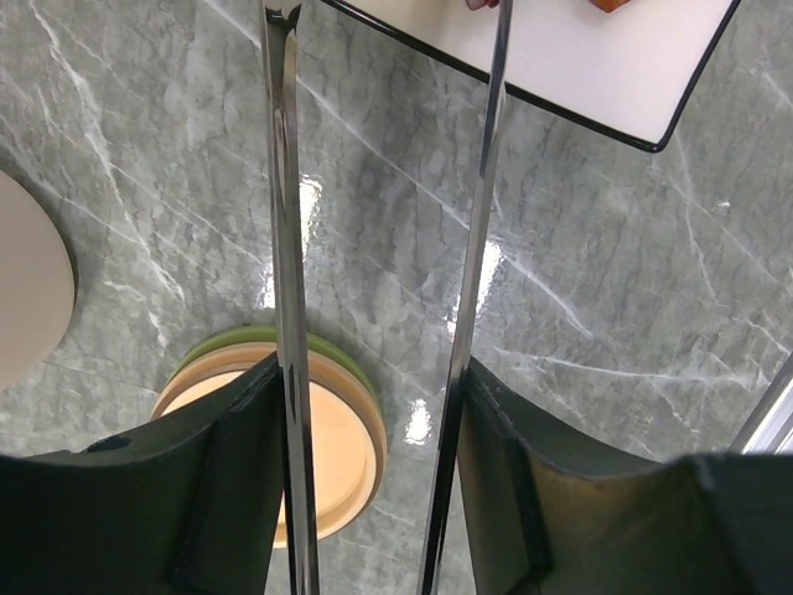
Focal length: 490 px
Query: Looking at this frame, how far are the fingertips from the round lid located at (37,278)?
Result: approximately 6 inches
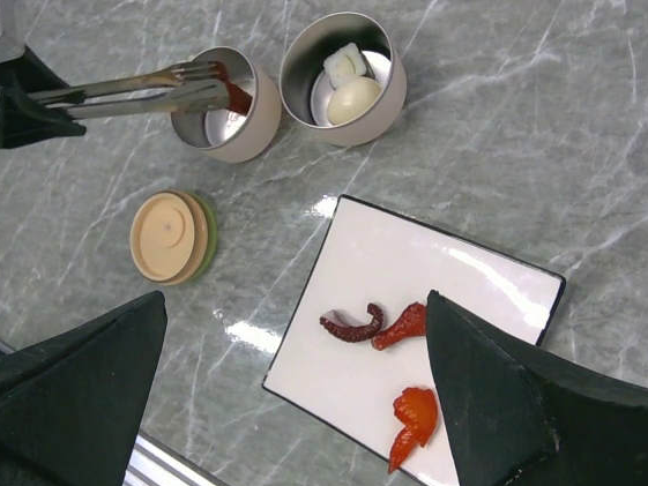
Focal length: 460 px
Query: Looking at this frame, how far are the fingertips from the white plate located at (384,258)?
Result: approximately 12 inches
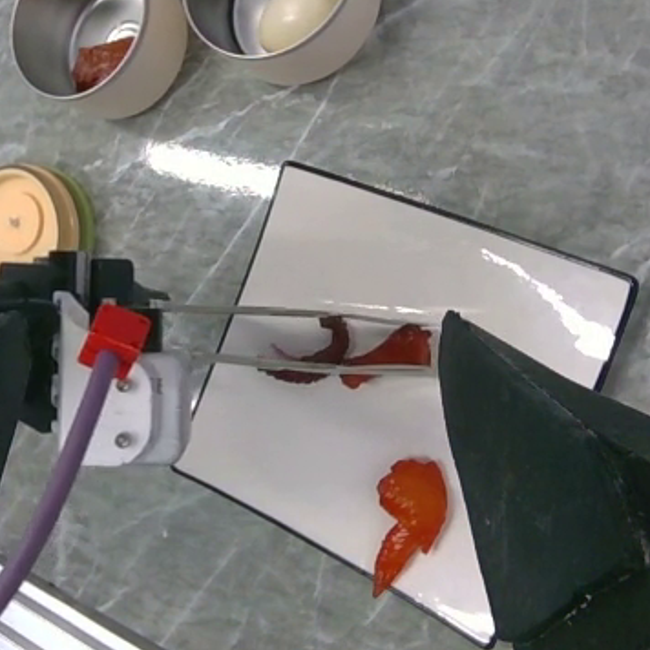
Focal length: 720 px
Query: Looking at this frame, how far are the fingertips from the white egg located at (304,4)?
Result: approximately 13 inches
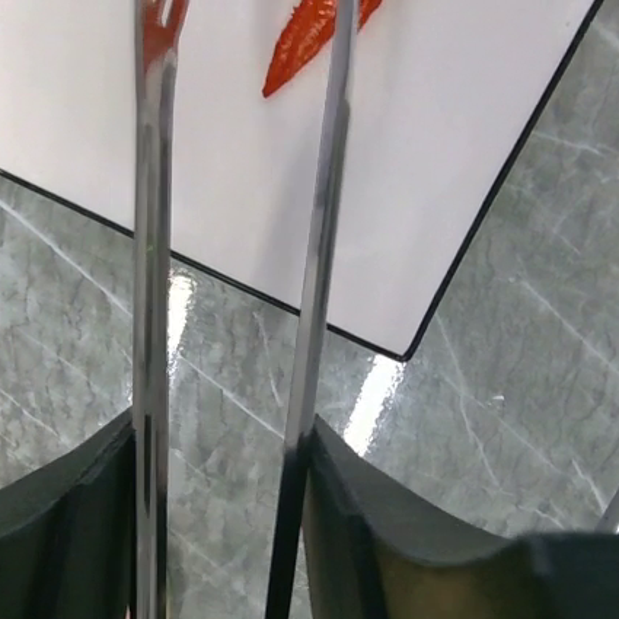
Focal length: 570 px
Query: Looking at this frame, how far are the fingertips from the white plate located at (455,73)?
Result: approximately 7 inches
